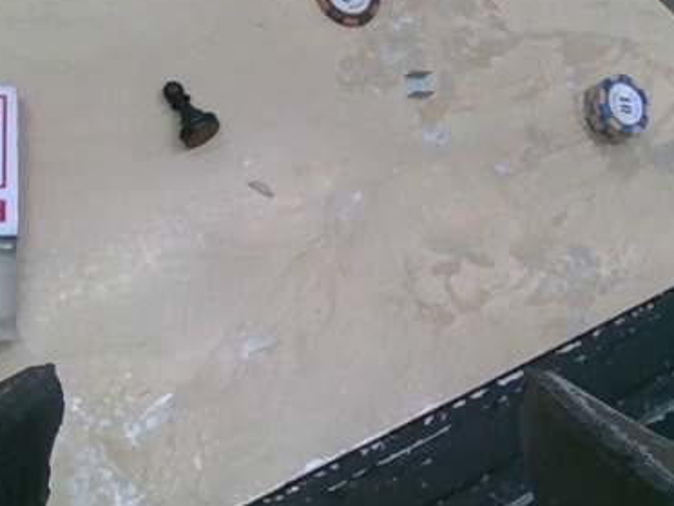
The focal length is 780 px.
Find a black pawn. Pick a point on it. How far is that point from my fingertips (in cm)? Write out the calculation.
Where the fingertips would meet: at (290, 383), depth ≈ 14.8 cm
Black pawn: at (200, 122), depth ≈ 37.4 cm
Ahead = object depth − fingertip depth = 37.4 − 14.8 = 22.6 cm
Right of the fingertips ≈ -5.6 cm
Down from the fingertips ≈ -8.8 cm
Straight-line distance = √(ahead² + right² + down²) = √(22.6² + (-5.6)² + (-8.8)²) = 24.9 cm
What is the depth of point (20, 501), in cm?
12.7
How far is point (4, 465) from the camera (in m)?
0.12
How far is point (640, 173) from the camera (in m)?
0.51
